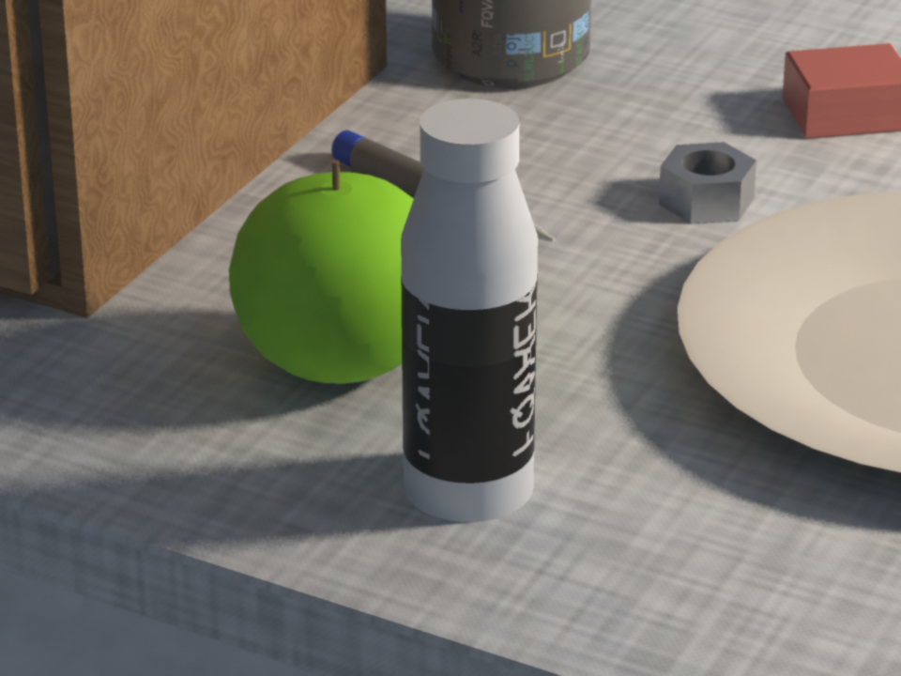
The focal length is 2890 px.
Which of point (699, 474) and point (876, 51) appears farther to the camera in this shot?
point (876, 51)

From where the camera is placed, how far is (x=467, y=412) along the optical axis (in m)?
0.901

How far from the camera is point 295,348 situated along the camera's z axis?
963 mm

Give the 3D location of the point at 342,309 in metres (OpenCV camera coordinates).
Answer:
(-0.036, -0.009, 0.952)

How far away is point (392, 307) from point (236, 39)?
0.171 m

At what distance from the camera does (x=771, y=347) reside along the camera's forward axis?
0.998 meters

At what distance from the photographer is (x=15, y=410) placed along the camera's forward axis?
979 mm

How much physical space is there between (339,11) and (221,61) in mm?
92

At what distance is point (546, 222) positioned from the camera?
1.089 meters

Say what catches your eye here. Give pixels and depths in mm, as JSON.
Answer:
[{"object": "block", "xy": [844, 90], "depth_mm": 1138}, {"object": "bottle", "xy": [468, 318], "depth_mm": 883}]

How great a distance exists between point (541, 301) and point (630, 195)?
87 mm

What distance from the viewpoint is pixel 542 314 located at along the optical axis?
1032 mm

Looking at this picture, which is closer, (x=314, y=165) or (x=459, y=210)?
(x=459, y=210)

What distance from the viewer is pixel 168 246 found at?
3.514 ft

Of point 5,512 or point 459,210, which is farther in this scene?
point 5,512

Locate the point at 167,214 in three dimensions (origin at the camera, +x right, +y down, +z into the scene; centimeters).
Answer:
(-10.4, -4.5, 106.5)

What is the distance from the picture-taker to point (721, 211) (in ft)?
3.567

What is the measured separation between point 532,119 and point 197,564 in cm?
32.1
